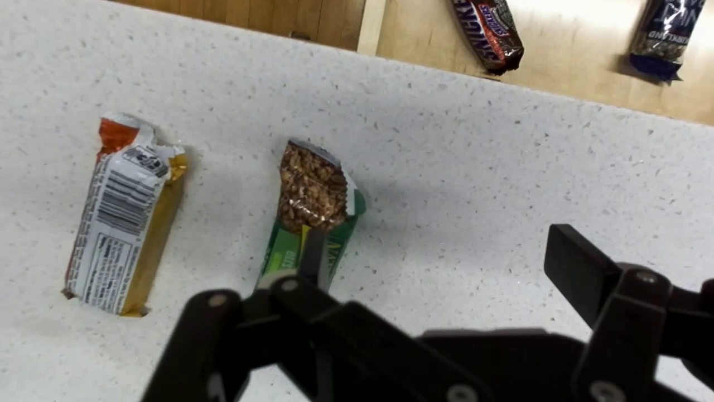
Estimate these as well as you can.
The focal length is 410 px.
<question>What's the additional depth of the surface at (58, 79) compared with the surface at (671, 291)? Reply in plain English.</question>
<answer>By about 11cm.</answer>
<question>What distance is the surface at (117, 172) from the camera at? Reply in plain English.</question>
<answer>Depth: 21cm.</answer>
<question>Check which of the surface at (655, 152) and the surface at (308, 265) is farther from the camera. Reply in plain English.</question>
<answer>The surface at (655, 152) is further away.</answer>
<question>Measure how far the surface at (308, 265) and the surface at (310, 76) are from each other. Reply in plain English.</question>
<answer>It comes to 12cm.</answer>
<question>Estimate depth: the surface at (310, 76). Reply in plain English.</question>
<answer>I'd estimate 21cm.</answer>
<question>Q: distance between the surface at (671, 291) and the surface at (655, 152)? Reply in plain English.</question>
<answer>It comes to 13cm.</answer>
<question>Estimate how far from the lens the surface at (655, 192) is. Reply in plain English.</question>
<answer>That's 22cm.</answer>
